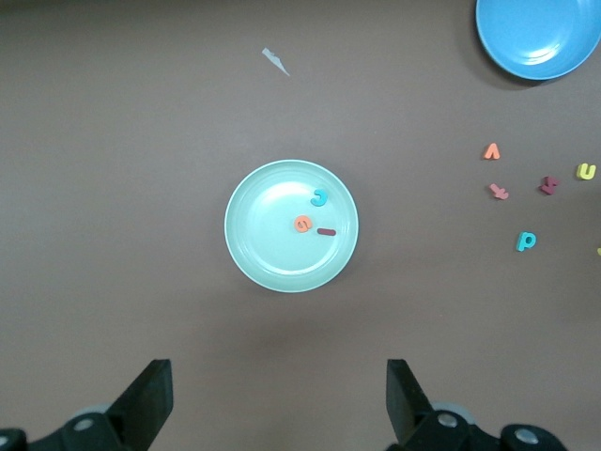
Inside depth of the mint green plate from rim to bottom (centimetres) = 1.8
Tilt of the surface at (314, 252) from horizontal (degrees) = 2
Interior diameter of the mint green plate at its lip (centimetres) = 18.5
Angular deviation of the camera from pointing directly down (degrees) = 5
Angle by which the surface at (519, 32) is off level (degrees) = 1
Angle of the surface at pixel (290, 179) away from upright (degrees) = 71
